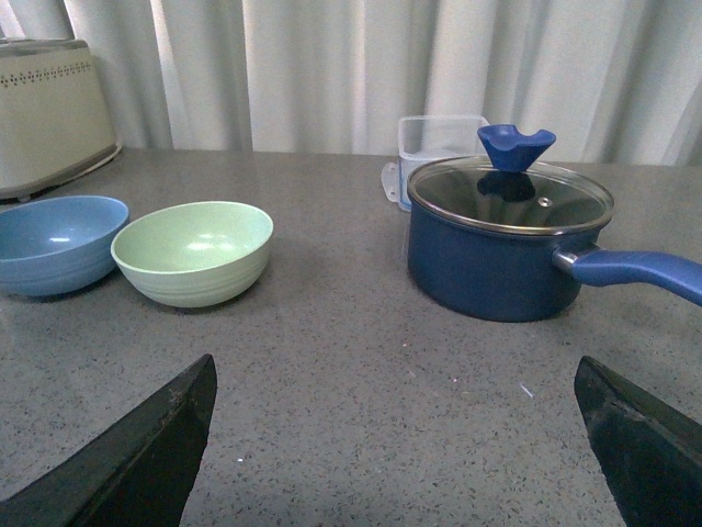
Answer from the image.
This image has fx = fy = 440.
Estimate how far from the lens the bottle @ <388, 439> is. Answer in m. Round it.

not in frame

The pot @ <483, 276> — depth? Answer in m. Round it.

0.35

From where this photo was taken, how far away is pixel <365, 273>? Answer in m. Round it.

0.44

